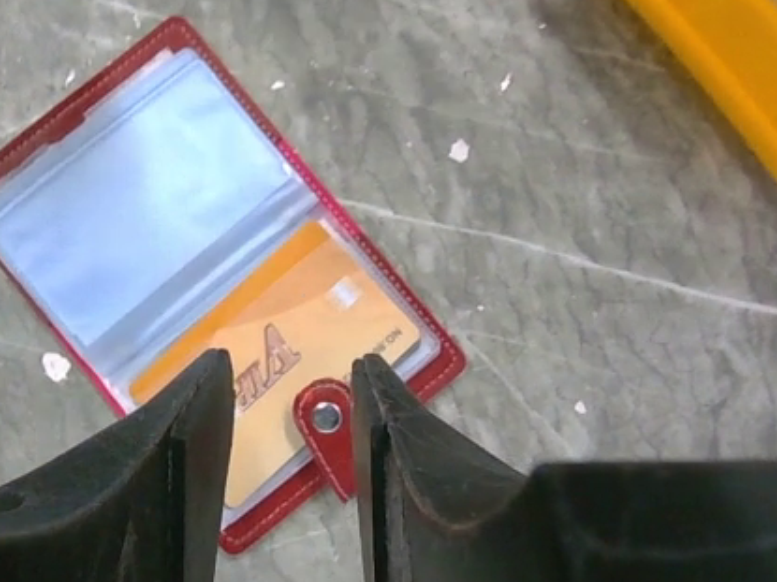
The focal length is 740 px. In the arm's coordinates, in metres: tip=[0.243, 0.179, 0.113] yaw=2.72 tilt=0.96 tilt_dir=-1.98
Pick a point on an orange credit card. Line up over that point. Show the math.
Orange credit card: at (311, 311)
Spot straight below the gripper: (316, 351)
Gap right in the picture ≈ -0.002 m
Gap up in the picture ≈ 0.013 m
Picture right, in the arm's axes = (cos(yaw), sin(yaw)) = (cos(2.72), sin(2.72)) = (-0.912, 0.409)
Picture up, in the arm's axes = (-sin(yaw), cos(yaw)) = (-0.409, -0.912)
Move = gap right × picture right + gap up × picture up = -0.002 × (-0.912, 0.409) + 0.013 × (-0.409, -0.912) = (-0.003, -0.013) m
New position = tip + move = (0.243, 0.179) + (-0.003, -0.013) = (0.240, 0.166) m
Distance to move = √((-0.003)² + (-0.013)²) = 0.013 m
Lined up to begin with (within 0.02 m)? 0.013 < 0.02, so yes
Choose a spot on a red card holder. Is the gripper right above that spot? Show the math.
Red card holder: at (175, 34)
Spot straight below the gripper: (316, 351)
Gap right in the picture ≈ -0.049 m
Gap up in the picture ≈ 0.109 m
Picture right, in the arm's axes = (cos(yaw), sin(yaw)) = (cos(2.72), sin(2.72)) = (-0.912, 0.409)
Picture up, in the arm's axes = (-sin(yaw), cos(yaw)) = (-0.409, -0.912)
Move = gap right × picture right + gap up × picture up = -0.049 × (-0.912, 0.409) + 0.109 × (-0.409, -0.912) = (0.000, -0.119) m
New position = tip + move = (0.243, 0.179) + (0.000, -0.119) = (0.243, 0.060) m
Distance to move = √(0.000² + (-0.119)²) = 0.119 m
Lined up (within 0.02 m)? 0.119 ≥ 0.02, so no
